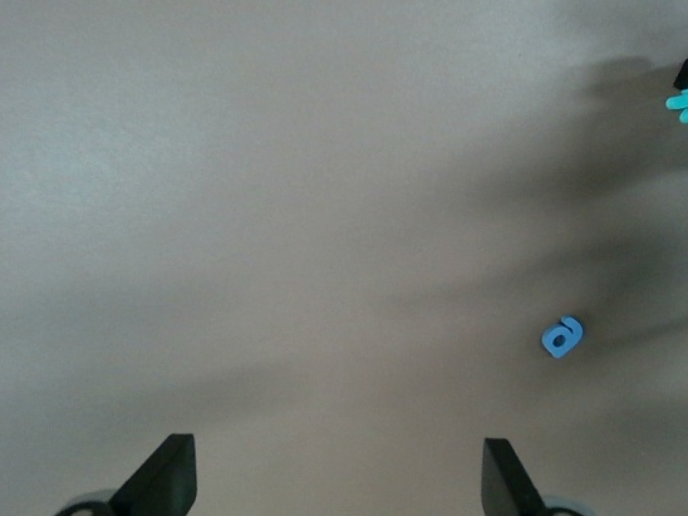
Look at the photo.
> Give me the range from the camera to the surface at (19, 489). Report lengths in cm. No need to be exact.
Approx. 42 centimeters
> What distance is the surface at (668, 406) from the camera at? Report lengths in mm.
Approx. 405 millimeters
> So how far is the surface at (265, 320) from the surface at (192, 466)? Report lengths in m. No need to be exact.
Approx. 0.24 meters
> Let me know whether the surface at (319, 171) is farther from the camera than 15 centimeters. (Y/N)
Y
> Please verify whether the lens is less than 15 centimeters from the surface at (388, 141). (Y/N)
N
